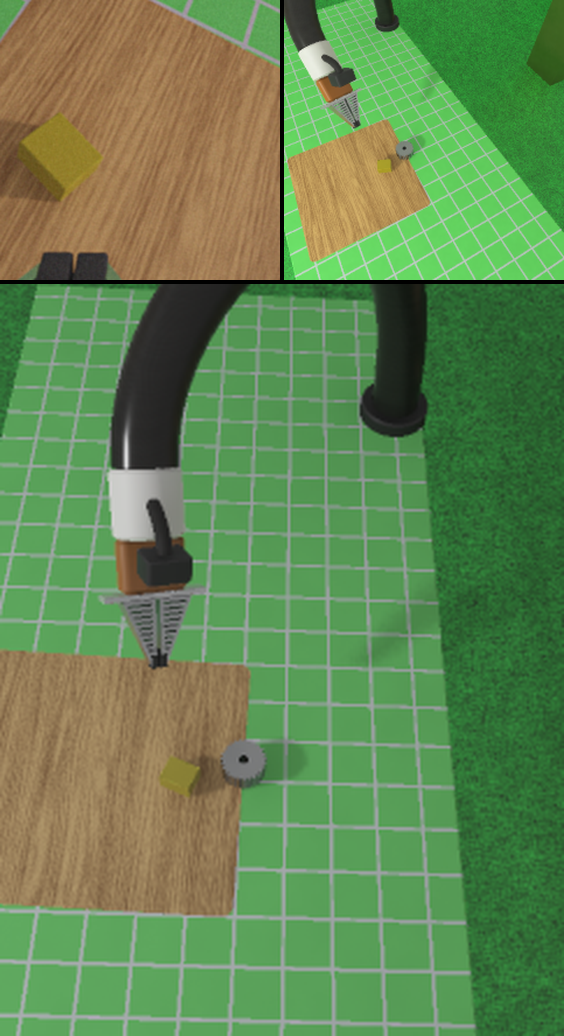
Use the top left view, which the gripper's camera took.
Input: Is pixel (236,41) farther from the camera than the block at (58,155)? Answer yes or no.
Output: Yes.
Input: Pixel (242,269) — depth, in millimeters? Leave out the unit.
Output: 247
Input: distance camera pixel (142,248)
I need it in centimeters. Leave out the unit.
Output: 23.4
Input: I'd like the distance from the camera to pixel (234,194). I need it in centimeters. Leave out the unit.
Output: 26.3
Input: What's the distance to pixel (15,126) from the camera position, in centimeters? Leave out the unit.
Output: 24.1
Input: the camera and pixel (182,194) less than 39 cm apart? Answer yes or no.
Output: Yes.
